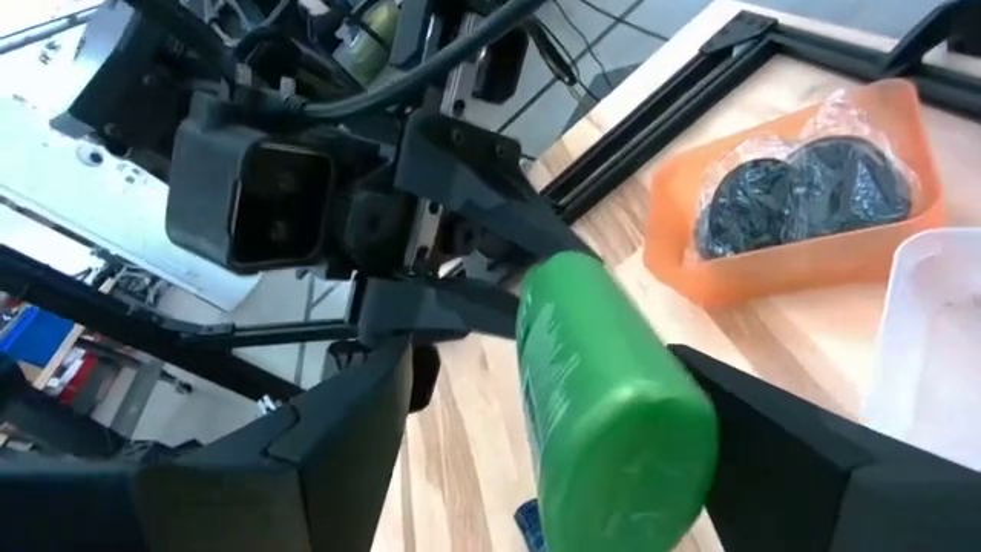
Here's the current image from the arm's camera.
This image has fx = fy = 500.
Prompt: lateral offset of the orange bin at (797, 177) from the gripper fingers?
Response: 215 mm to the right

Prompt: What's the forward offset of the orange bin at (797, 177) from the fingertips along the tool axis?
Response: ~272 mm

